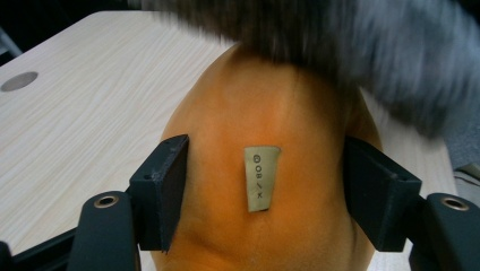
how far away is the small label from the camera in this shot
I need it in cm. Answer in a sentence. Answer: I'd say 7.5 cm.
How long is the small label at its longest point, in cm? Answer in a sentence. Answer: That's around 2.0 cm.
